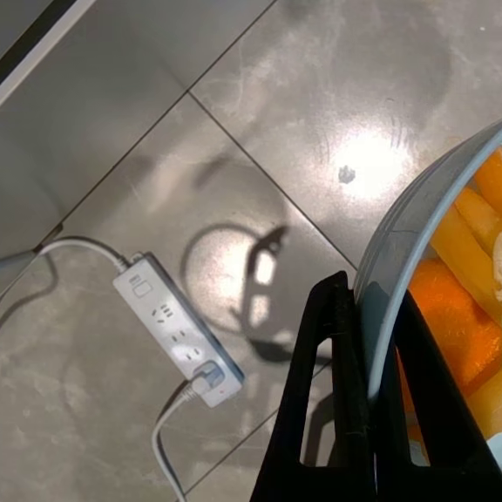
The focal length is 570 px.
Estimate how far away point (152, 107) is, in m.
0.54
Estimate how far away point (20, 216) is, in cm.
48.1
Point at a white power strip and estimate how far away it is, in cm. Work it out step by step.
Pixel: (176, 328)
Opposite edges: (130, 266), (229, 397)
Size in the image = √((229 - 130)² + (397 - 266)²) = 164 px
Real size ≈ 20.9 cm
Depth = focal length · real size / size in the image = 570 · 20.9 / 164 = 72.6 cm
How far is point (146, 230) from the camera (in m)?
0.72
